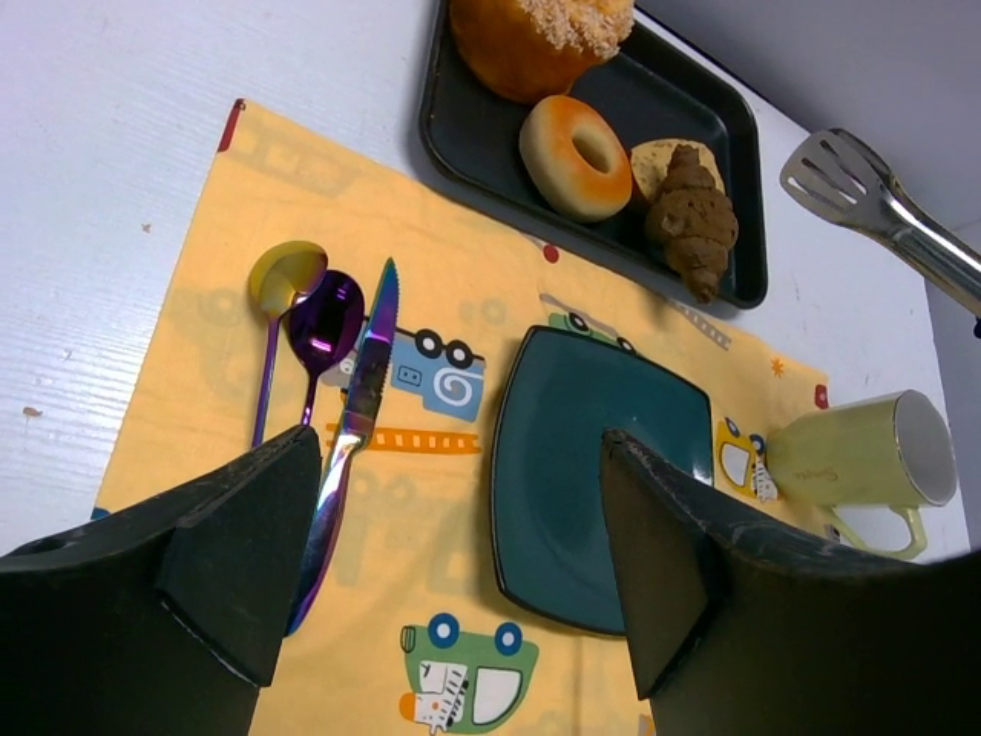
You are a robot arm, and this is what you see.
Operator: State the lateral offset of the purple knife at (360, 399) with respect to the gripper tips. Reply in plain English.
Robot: In the left-right direction, the purple knife at (360, 399) is displaced from the claw by 6.2 centimeters left.
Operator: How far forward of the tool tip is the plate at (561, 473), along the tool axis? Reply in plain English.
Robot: For the fingertips to be even with the plate at (561, 473), the arm must advance 10.9 centimeters.
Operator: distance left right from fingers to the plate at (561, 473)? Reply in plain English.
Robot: The arm's lateral step to align the jaws with the plate at (561, 473) is 5.6 centimeters right.
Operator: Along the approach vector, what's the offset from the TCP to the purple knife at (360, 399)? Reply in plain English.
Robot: Measured along the approach axis, the fingertips are short of the purple knife at (360, 399) by 12.1 centimeters.
